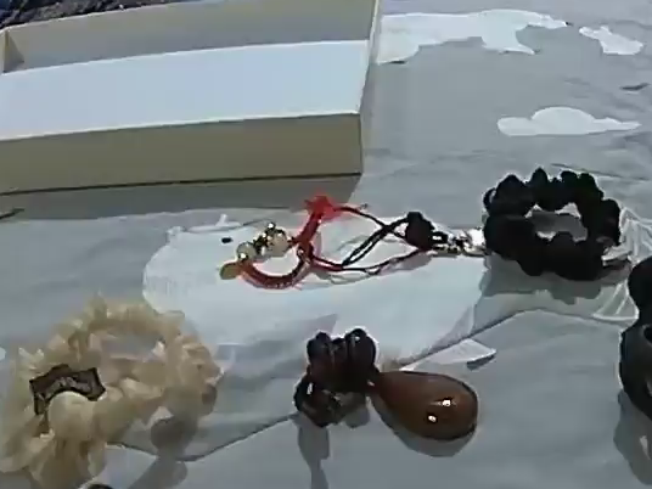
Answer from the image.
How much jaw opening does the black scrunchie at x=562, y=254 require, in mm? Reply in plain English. The width across the black scrunchie at x=562, y=254 works out to 61 millimeters.
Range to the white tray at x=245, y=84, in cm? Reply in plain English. The distance from the camera to the white tray at x=245, y=84 is 48.9 centimeters.
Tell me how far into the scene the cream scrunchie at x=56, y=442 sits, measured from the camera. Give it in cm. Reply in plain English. The cream scrunchie at x=56, y=442 has a depth from the camera of 21.8 centimeters.
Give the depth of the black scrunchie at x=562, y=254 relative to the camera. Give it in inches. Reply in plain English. Looking through the camera, the black scrunchie at x=562, y=254 is about 11.9 inches away.
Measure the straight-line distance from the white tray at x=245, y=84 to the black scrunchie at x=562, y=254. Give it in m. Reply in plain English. The distance separating the white tray at x=245, y=84 and the black scrunchie at x=562, y=254 is roughly 0.286 meters.
